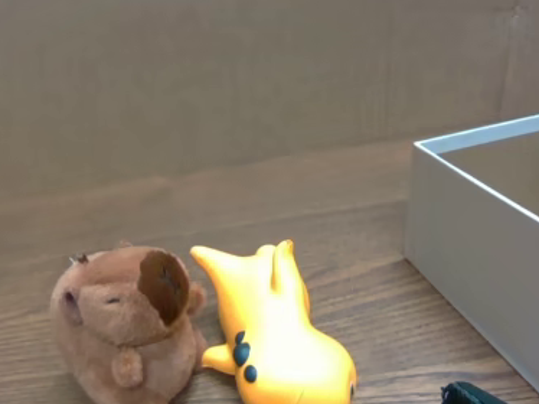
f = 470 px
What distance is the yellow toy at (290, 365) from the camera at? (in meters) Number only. 0.236
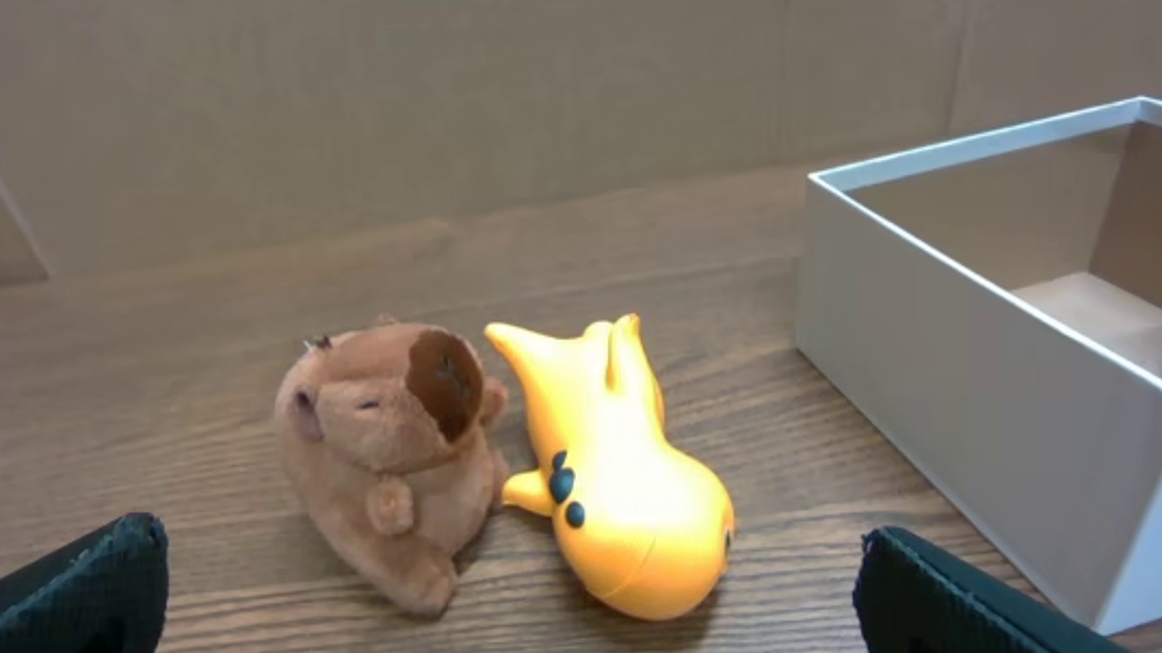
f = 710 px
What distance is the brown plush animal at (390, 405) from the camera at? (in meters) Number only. 0.245
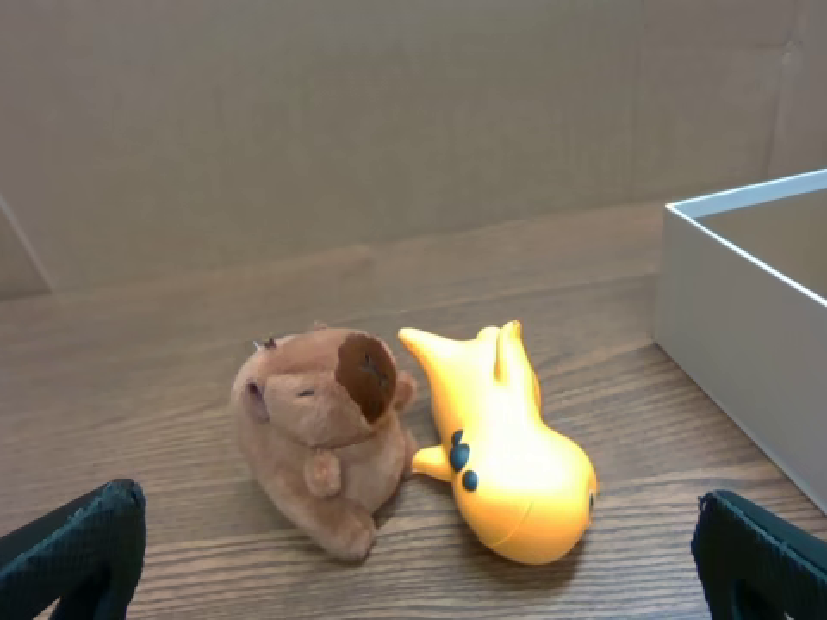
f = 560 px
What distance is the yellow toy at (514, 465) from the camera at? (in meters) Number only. 0.238
